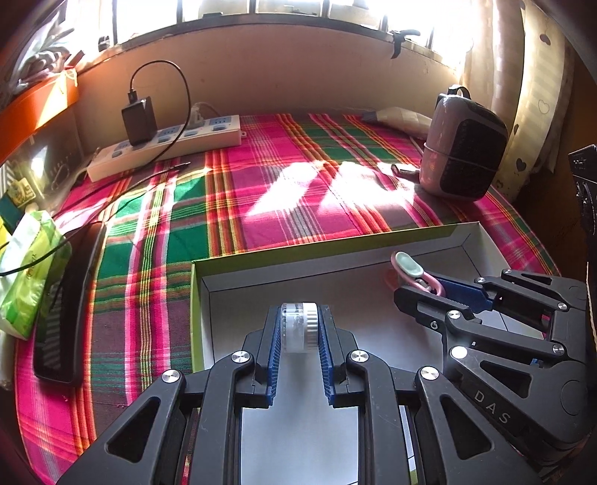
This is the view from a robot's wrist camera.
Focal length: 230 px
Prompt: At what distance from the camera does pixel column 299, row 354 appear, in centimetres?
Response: 12.8 cm or so.

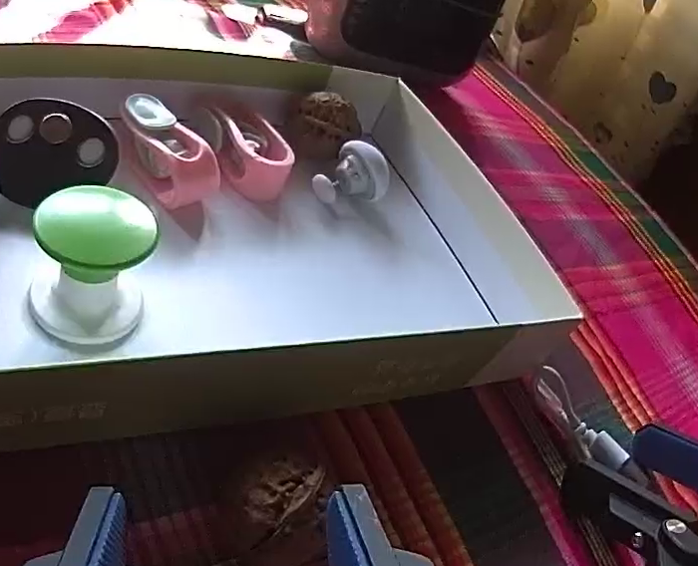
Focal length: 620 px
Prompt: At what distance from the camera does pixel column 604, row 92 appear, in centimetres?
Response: 89.5 cm or so.

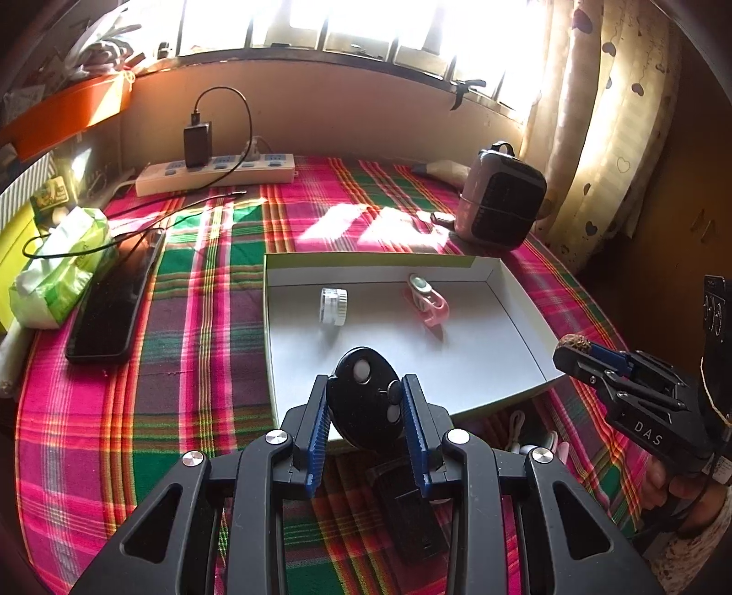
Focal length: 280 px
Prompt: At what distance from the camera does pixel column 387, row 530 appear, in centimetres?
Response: 12.8 cm or so.

